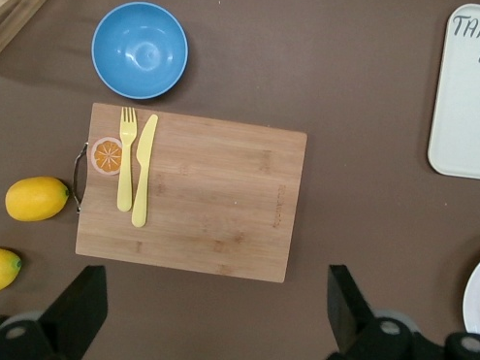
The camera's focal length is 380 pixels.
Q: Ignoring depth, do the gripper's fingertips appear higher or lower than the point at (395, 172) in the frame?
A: Lower.
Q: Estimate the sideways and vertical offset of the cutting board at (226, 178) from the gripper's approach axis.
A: 1.4 cm to the left, then 4.5 cm down.
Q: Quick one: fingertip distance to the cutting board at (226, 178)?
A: 41.2 cm.
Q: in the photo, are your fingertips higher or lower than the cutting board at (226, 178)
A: Lower.
